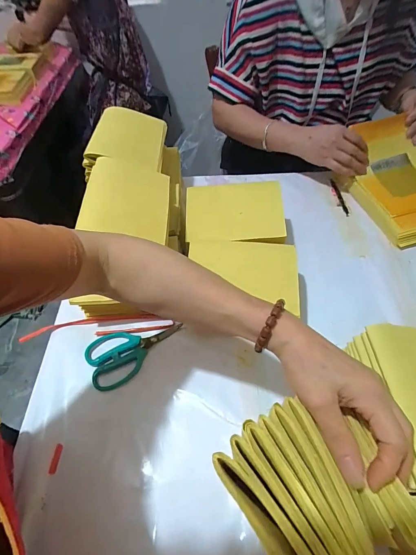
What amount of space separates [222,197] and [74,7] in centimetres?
109.9

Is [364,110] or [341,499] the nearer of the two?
[341,499]

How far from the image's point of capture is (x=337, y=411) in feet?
0.72

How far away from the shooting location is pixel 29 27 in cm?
140.8

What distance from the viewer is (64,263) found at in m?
0.24

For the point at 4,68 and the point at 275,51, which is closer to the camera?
the point at 275,51

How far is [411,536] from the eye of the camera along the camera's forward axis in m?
0.20

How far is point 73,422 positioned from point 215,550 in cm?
23.1

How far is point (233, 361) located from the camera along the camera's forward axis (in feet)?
1.50

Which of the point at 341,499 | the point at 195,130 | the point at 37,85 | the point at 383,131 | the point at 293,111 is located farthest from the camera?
the point at 37,85

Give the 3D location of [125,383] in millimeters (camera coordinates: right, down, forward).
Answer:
(-120, 153, 438)

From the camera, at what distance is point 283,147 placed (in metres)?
0.67

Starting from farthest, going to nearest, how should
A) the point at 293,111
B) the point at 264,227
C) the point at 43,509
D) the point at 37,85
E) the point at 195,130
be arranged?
the point at 37,85
the point at 195,130
the point at 293,111
the point at 264,227
the point at 43,509

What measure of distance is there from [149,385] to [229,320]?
0.23m

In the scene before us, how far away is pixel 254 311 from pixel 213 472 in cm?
25.3

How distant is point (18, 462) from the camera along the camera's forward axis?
38.2 cm

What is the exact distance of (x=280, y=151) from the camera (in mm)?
677

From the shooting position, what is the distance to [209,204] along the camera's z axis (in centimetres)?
51.8

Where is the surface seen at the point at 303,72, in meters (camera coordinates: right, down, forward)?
(0.216, -0.465, 0.685)

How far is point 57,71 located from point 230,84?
3.780 ft

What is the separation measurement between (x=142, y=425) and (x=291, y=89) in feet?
2.51

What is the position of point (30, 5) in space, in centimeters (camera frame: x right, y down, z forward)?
(-86.8, -132.6, 147.7)
